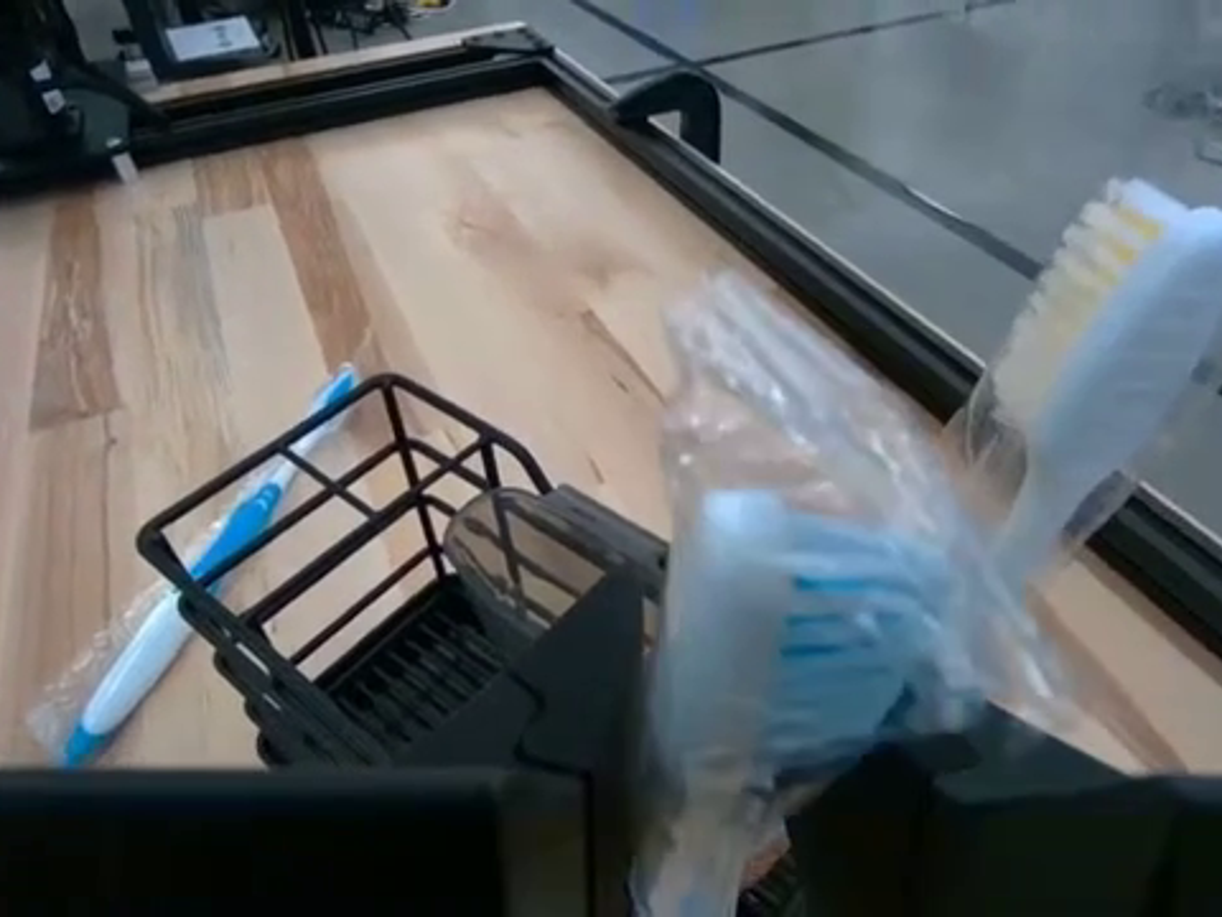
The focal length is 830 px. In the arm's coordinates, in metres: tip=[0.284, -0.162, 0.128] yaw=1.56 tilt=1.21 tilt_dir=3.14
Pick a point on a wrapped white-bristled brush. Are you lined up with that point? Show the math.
Wrapped white-bristled brush: pixel (1123, 281)
Where the gripper would land if it went straight down: below the image
Gap right in the image ≈ 0.040 m
Gap up in the image ≈ 0.000 m
Image right, in the arm's axes = (cos(yaw), sin(yaw)) = (cos(1.56), sin(1.56)) = (0.011, 1.000)
Image up, in the arm's axes = (-sin(yaw), cos(yaw)) = (-1.000, 0.011)
Move = gap right * image right + gap up * image up = 0.040 * (0.011, 1.000) + 0.000 * (-1.000, 0.011) = (0.000, 0.040) m
Goal = tip + move = (0.284, -0.162) + (0.000, 0.040) = (0.284, -0.122) m
Length of the move = sqrt(0.000^2 + 0.040^2) = 0.040 m
Lined up (within 0.02 m)? 0.040 >= 0.02, so no
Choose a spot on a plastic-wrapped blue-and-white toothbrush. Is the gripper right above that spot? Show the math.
Plastic-wrapped blue-and-white toothbrush: pixel (752, 599)
Where the gripper would land if it went straight down: below the image
Gap right in the image ≈ 0.001 m
Gap up in the image ≈ -0.028 m (measured in the arm's xy plane; from this camera angle, the point appears above the landing spot)
Image right, in the arm's axes = (cos(yaw), sin(yaw)) = (cos(1.56), sin(1.56)) = (0.011, 1.000)
Image up, in the arm's axes = (-sin(yaw), cos(yaw)) = (-1.000, 0.011)
Move = gap right * image right + gap up * image up = 0.001 * (0.011, 1.000) + (-0.028) * (-1.000, 0.011) = (0.028, 0.001) m
Goal = tip + move = (0.284, -0.162) + (0.028, 0.001) = (0.312, -0.161) m
Length of the move = sqrt(0.028^2 + 0.001^2) = 0.028 m
Lined up (within 0.02 m)? 0.028 >= 0.02, so no
